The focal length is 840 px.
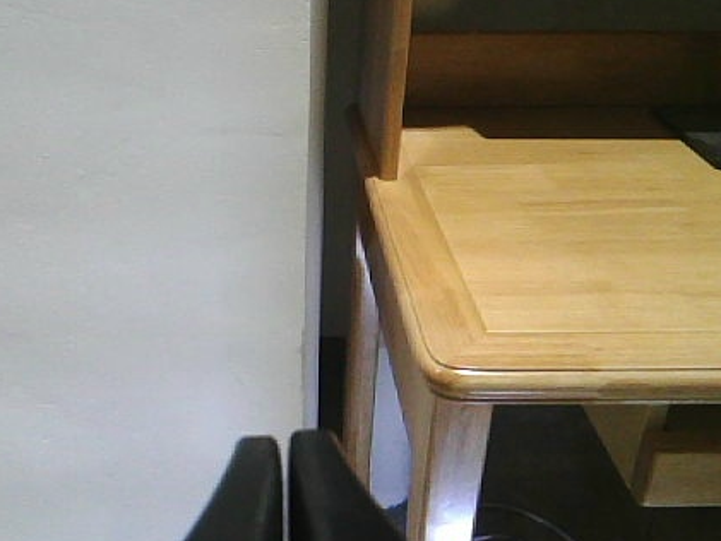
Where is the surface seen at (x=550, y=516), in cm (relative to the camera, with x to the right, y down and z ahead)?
(31.1, 40.7, 144.2)

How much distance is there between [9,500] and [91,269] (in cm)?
29.7

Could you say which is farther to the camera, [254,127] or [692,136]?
[692,136]

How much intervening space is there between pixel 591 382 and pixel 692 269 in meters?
0.166

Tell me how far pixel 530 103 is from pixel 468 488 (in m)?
0.527

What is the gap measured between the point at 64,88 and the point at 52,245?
0.147m

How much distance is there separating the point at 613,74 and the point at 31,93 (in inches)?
24.05

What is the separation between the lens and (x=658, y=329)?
550 millimetres

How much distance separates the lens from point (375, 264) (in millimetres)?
705

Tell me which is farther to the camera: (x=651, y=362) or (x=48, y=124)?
(x=48, y=124)

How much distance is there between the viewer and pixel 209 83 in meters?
0.694

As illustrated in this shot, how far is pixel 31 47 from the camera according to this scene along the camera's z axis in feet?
2.172

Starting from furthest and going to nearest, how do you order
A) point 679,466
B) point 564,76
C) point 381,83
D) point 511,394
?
point 564,76 → point 381,83 → point 679,466 → point 511,394

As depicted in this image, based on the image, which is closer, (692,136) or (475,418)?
(475,418)

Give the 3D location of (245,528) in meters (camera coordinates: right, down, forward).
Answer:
(-0.012, 0.027, 0.089)

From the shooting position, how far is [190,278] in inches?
30.56

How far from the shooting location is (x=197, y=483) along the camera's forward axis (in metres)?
0.889

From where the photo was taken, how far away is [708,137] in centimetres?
86.1

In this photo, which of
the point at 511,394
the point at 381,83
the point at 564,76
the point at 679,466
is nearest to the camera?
the point at 511,394

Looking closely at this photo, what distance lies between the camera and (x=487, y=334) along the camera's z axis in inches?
21.04

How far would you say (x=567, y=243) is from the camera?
653mm

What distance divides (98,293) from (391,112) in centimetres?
31.4

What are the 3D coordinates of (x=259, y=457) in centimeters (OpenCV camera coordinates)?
(-1.3, 2.4, 10.7)
